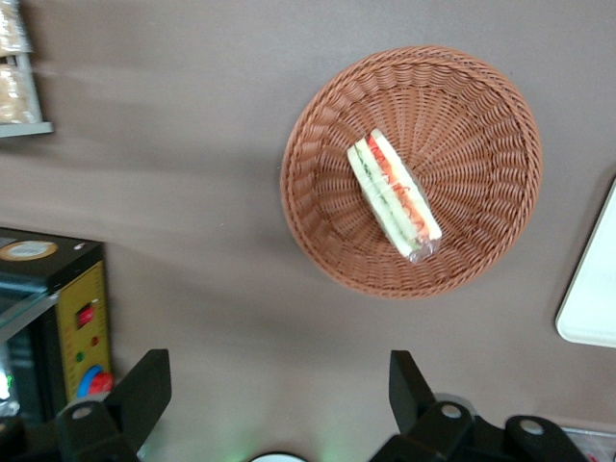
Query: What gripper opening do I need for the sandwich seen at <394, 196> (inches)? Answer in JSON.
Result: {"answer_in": 2.1}
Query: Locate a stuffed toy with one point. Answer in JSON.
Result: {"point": null}
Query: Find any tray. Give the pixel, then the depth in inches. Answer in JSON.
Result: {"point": [591, 298], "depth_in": 20.6}
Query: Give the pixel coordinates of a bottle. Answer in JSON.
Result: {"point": null}
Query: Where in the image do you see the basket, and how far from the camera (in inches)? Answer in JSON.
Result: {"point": [481, 126], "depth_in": 17.4}
